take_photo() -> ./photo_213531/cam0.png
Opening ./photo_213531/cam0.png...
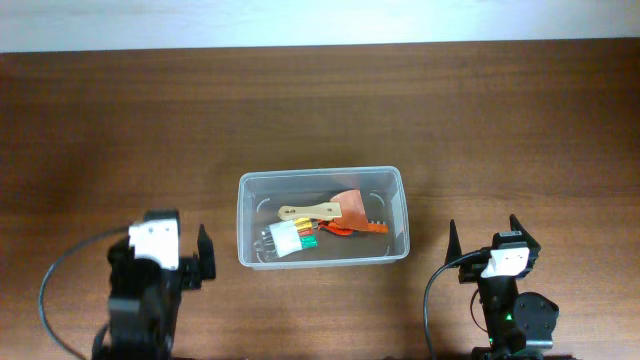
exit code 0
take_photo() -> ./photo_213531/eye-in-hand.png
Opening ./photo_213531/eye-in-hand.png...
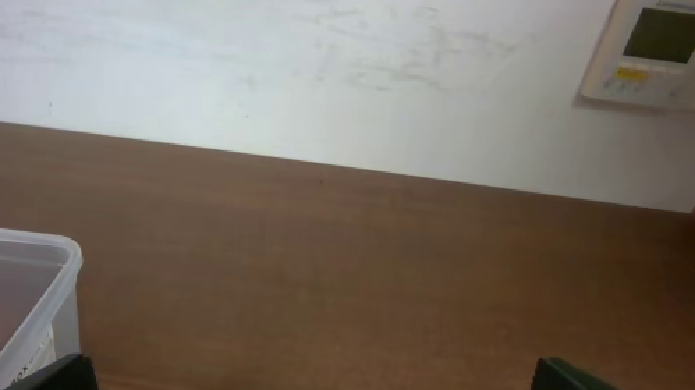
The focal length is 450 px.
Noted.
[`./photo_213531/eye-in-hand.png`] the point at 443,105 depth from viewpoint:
61.0 centimeters
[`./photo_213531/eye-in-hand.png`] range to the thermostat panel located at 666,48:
59.2 centimeters
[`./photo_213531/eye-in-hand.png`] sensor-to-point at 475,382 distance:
32.9 centimeters
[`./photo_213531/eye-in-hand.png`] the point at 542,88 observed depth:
60.8 centimeters
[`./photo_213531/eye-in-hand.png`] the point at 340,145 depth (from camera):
62.8 centimeters
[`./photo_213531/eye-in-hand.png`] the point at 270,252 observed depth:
42.4 centimeters
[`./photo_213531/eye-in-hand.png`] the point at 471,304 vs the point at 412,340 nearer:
the point at 412,340
